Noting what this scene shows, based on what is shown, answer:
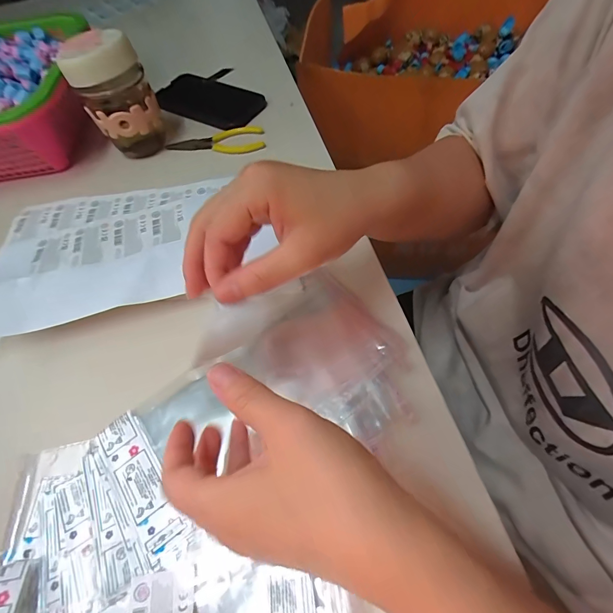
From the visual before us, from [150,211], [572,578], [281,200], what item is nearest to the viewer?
[281,200]

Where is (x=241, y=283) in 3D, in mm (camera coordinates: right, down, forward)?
(-40, -14, 216)

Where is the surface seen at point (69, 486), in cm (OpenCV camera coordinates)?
(-17.7, 13.4, 26.6)

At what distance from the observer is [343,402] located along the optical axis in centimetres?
28.0

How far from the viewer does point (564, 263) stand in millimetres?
232

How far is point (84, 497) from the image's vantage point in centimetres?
26.2

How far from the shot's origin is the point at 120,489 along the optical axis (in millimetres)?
261

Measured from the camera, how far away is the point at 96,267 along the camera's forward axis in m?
0.35

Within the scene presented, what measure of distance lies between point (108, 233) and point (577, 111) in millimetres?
413

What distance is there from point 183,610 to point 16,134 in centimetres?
49.8

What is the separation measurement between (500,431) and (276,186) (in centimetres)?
28.3

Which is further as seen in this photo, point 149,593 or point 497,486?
point 497,486

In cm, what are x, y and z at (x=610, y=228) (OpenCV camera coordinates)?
(17.4, -4.5, 20.4)

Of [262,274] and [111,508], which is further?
[111,508]

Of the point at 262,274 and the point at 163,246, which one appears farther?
the point at 163,246

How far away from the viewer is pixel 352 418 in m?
0.27

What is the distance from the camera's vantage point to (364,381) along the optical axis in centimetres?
28.5

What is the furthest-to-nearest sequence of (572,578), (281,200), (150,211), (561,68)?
(150,211) > (572,578) > (561,68) > (281,200)

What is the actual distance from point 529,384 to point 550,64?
23.0cm

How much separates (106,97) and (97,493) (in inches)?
16.05

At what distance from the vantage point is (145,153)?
0.46m

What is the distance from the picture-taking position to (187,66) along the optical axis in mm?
949

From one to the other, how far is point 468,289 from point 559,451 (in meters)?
0.18
